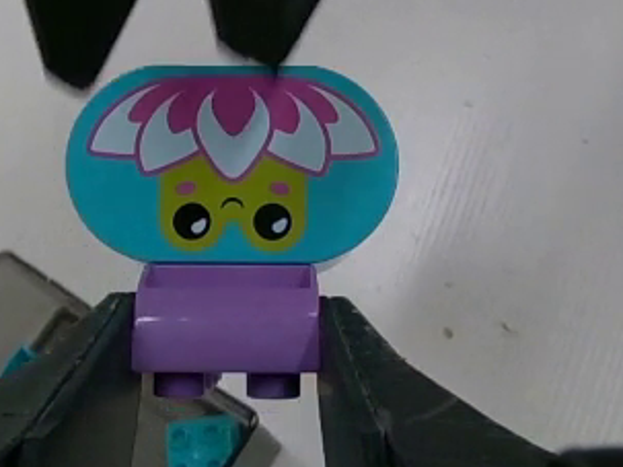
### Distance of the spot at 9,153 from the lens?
About 49.1 centimeters

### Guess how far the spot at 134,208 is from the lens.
About 15.0 centimeters

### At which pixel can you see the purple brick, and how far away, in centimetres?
225,313, 13.6 centimeters

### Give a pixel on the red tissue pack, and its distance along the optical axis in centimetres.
Not in view

